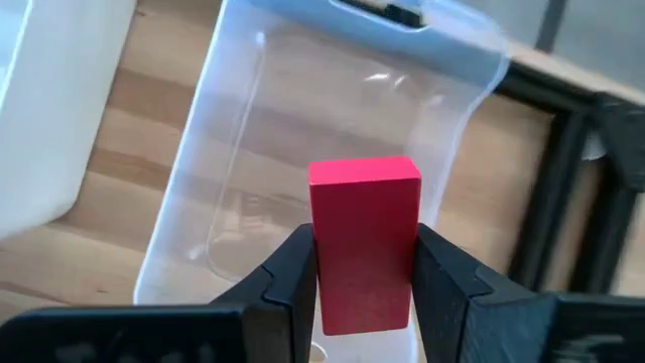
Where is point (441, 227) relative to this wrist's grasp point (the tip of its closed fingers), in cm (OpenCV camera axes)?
(7.8, 1.6, 14.6)

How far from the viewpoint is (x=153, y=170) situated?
0.736 ft

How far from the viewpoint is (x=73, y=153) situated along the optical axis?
0.646 ft

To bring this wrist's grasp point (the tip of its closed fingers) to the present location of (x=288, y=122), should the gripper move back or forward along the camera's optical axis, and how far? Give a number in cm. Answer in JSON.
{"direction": "forward", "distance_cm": 12.4}

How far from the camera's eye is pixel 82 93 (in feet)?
0.617

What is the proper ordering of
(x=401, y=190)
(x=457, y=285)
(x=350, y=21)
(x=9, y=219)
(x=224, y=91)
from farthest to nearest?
(x=224, y=91), (x=350, y=21), (x=9, y=219), (x=401, y=190), (x=457, y=285)

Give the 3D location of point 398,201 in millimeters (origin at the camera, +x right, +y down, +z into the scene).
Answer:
(19, 5, 88)

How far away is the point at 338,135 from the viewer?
238 mm

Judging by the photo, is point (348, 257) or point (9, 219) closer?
point (348, 257)

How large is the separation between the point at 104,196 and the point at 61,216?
30 millimetres

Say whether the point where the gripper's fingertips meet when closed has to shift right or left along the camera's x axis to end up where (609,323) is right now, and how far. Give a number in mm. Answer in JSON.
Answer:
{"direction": "right", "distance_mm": 20}

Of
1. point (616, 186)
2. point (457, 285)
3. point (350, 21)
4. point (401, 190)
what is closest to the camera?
point (457, 285)

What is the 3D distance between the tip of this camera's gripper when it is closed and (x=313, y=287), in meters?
0.025

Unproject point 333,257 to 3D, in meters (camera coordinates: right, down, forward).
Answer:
(0.001, 0.021, 0.094)

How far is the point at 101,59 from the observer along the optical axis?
0.643ft

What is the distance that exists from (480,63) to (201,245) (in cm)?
22.8

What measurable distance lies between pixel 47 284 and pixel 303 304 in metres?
0.233

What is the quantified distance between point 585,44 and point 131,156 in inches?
13.62

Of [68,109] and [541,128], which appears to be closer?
[68,109]

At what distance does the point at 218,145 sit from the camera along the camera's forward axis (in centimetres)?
22.8

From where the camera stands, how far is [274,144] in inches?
9.16

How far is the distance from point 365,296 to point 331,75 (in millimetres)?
176

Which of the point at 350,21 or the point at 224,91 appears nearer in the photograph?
the point at 350,21

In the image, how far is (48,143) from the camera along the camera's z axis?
0.172m

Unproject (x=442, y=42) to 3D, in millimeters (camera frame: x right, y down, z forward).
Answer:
(69, -85, 197)

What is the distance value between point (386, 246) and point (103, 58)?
0.209m

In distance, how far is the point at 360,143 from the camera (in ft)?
0.789
